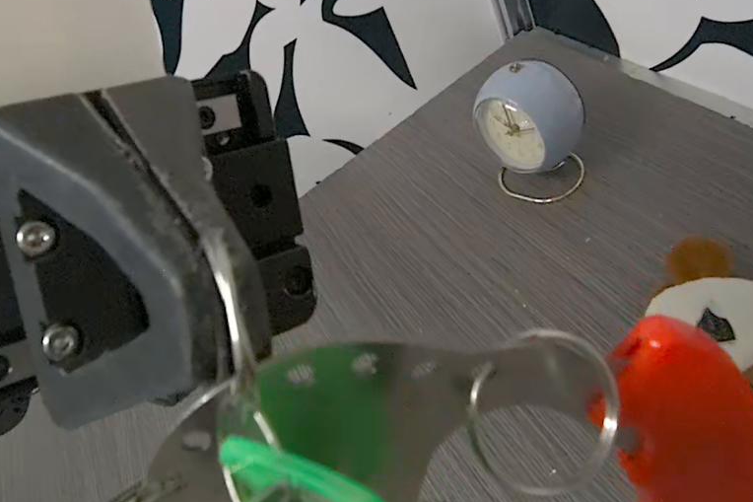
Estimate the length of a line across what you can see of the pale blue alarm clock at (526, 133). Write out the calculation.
Real size ~ 8.5 cm
Edges: (490, 149), (583, 111)
Size in pixels = sqrt((583 - 490)**2 + (149 - 111)**2) = 100 px
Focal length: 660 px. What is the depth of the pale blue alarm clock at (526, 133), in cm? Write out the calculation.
Depth = focal length * real size / size in pixels = 660 * 8.5 / 100 = 56.1 cm
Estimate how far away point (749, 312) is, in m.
0.390
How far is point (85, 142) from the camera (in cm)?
12.5
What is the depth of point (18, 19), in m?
0.141
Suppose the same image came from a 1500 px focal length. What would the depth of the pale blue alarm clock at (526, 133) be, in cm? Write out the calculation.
Depth = focal length * real size / size in pixels = 1500 * 8.5 / 100 = 127.5 cm
